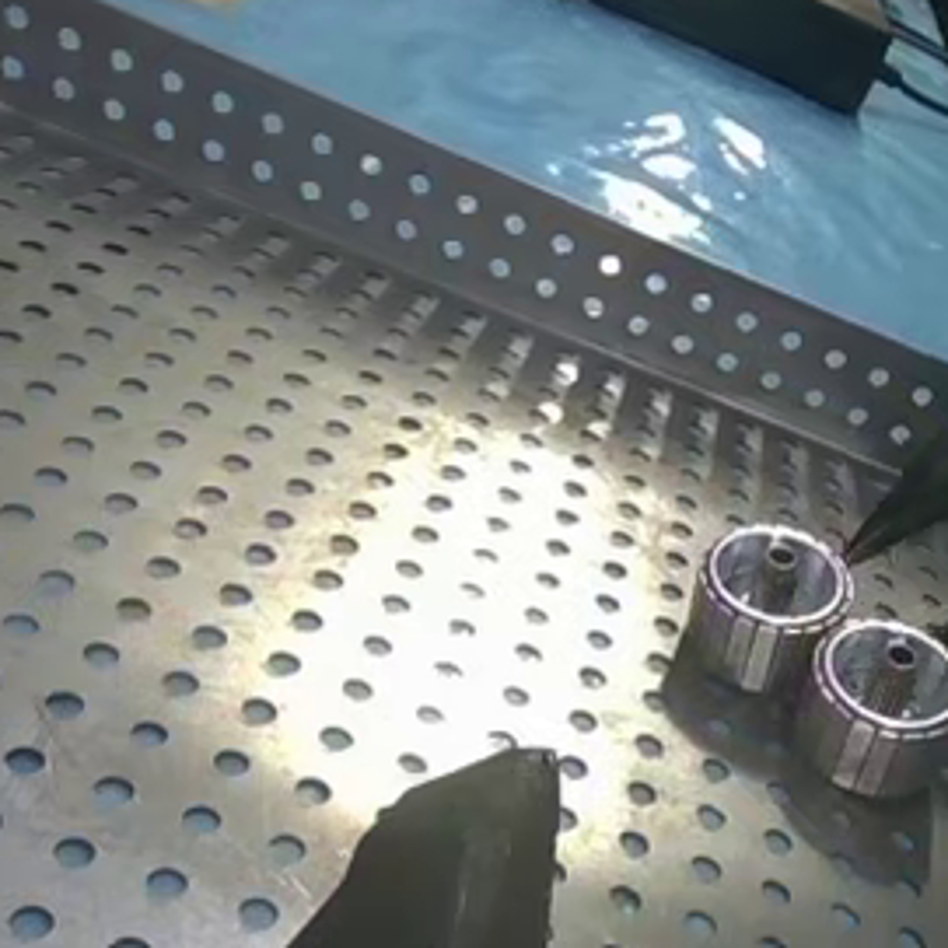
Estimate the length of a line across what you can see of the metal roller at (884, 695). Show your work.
Physical size ≈ 4.0 cm
Edges: (853, 789), (908, 626)
Size in pixels = sqrt((908 - 853)^2 + (789 - 626)^2) = 172 px
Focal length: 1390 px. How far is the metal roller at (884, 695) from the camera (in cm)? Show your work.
Depth = focal length * physical size / size in pixels = 1390 * 4.0 / 172 = 32.3 cm
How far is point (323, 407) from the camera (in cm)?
33.4
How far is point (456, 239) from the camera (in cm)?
39.8
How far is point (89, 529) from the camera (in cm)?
27.1
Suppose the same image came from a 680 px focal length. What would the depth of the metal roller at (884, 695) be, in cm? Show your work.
Depth = focal length * physical size / size in pixels = 680 * 4.0 / 172 = 15.8 cm
